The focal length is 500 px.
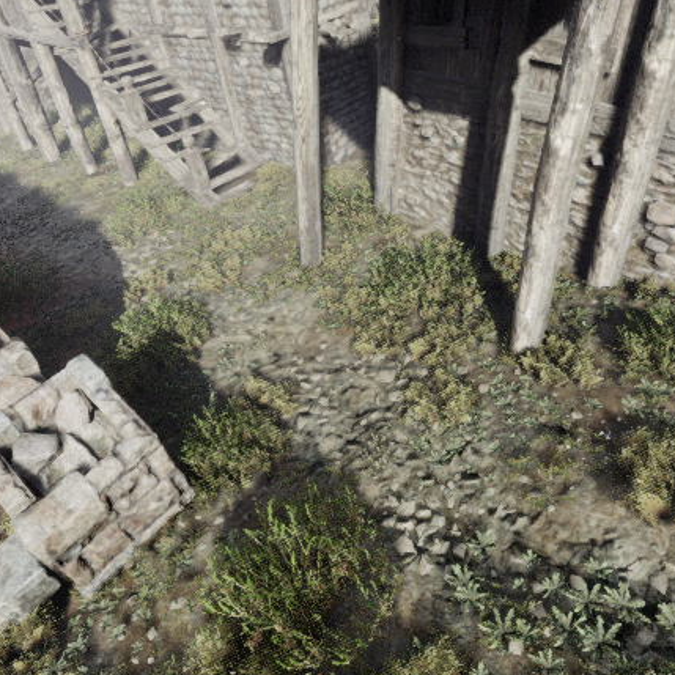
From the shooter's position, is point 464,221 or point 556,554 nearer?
point 556,554

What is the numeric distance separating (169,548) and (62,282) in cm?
790

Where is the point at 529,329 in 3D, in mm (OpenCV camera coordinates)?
(2520, -115, 6360)

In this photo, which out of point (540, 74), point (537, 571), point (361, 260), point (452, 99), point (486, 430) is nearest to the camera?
point (537, 571)

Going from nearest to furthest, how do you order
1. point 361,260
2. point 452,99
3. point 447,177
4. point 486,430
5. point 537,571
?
point 537,571 < point 486,430 < point 452,99 < point 447,177 < point 361,260

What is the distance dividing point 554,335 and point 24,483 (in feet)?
20.5

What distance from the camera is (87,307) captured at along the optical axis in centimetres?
1070

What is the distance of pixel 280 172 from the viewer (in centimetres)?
1337

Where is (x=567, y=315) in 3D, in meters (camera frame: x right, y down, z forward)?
(3.41, -0.34, 7.12)

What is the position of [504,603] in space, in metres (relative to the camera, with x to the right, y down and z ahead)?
(1.42, 2.21, 4.34)

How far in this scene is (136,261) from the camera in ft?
38.3

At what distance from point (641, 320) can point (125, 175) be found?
45.2ft

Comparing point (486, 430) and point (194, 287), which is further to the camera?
point (194, 287)

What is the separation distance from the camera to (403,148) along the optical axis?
9.58 m

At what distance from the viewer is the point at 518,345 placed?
6.58 metres

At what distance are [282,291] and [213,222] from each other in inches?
147

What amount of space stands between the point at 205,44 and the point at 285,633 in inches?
519

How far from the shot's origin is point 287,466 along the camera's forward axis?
6464 millimetres

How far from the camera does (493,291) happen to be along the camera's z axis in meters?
7.96

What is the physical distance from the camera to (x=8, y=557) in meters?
5.91

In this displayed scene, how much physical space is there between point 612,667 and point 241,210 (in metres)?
11.2

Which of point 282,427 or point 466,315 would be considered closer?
point 282,427

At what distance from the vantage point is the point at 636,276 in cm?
713
